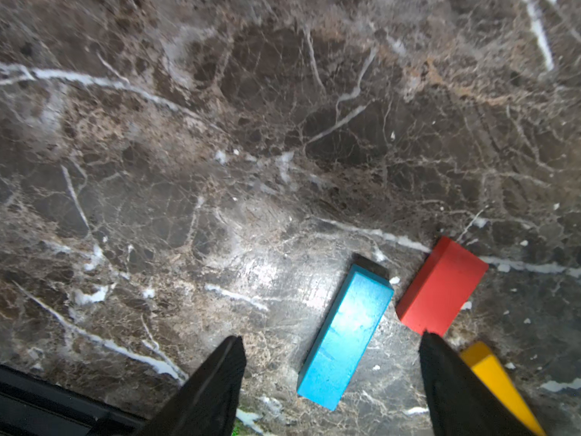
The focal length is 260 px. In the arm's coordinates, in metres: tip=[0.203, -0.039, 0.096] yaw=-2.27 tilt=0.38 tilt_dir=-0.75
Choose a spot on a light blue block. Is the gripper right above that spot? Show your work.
Light blue block: at (363, 297)
Spot straight below the gripper: (326, 264)
Error right in the image: about 0.024 m
Error up in the image: about -0.016 m
Image right, in the arm's axes = (cos(yaw), sin(yaw)) = (cos(-2.27), sin(-2.27)) = (-0.644, -0.765)
Image up, in the arm's axes = (-sin(yaw), cos(yaw)) = (0.765, -0.644)
Move = error right * image right + error up * image up = 0.024 * (-0.644, -0.765) + (-0.016) * (0.765, -0.644) = (-0.028, -0.008) m
New position = tip + move = (0.203, -0.039) + (-0.028, -0.008) = (0.175, -0.047) m
Distance to move = sqrt((-0.028)^2 + (-0.008)^2) = 0.029 m
Lined up (within 0.02 m)? 0.029 >= 0.02, so no
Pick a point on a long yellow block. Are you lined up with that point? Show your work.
Long yellow block: at (478, 356)
Spot straight below the gripper: (326, 264)
Error right in the image: about 0.106 m
Error up in the image: about -0.060 m
Image right, in the arm's axes = (cos(yaw), sin(yaw)) = (cos(-2.27), sin(-2.27)) = (-0.644, -0.765)
Image up, in the arm's axes = (-sin(yaw), cos(yaw)) = (0.765, -0.644)
Move = error right * image right + error up * image up = 0.106 * (-0.644, -0.765) + (-0.060) * (0.765, -0.644) = (-0.114, -0.042) m
New position = tip + move = (0.203, -0.039) + (-0.114, -0.042) = (0.089, -0.081) m
Distance to move = sqrt((-0.114)^2 + (-0.042)^2) = 0.121 m
Lined up (within 0.02 m)? 0.121 >= 0.02, so no
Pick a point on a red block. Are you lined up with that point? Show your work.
Red block: at (443, 286)
Spot straight below the gripper: (326, 264)
Error right in the image: about 0.074 m
Error up in the image: about -0.009 m
Image right, in the arm's axes = (cos(yaw), sin(yaw)) = (cos(-2.27), sin(-2.27)) = (-0.644, -0.765)
Image up, in the arm's axes = (-sin(yaw), cos(yaw)) = (0.765, -0.644)
Move = error right * image right + error up * image up = 0.074 * (-0.644, -0.765) + (-0.009) * (0.765, -0.644) = (-0.055, -0.051) m
New position = tip + move = (0.203, -0.039) + (-0.055, -0.051) = (0.148, -0.090) m
Distance to move = sqrt((-0.055)^2 + (-0.051)^2) = 0.075 m
Lined up (within 0.02 m)? 0.075 >= 0.02, so no
